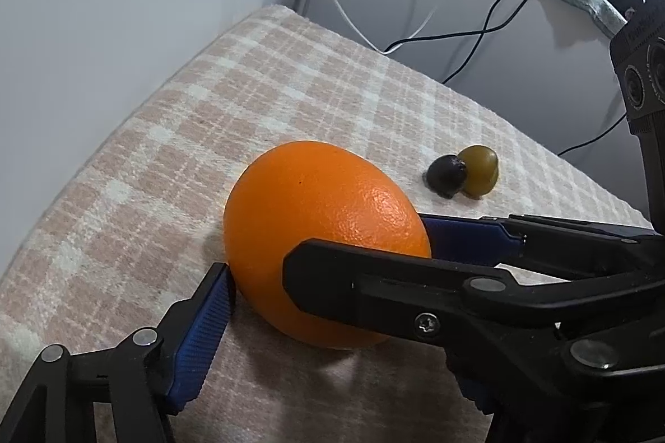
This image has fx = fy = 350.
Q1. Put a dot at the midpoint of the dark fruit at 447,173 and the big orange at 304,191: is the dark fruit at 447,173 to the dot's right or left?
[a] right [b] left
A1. [a] right

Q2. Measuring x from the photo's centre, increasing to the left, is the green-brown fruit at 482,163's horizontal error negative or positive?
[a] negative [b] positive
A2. [a] negative

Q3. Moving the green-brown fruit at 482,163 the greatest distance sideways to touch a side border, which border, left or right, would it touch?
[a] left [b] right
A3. [a] left

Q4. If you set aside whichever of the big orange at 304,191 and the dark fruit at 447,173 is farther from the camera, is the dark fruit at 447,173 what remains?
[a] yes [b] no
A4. [b] no

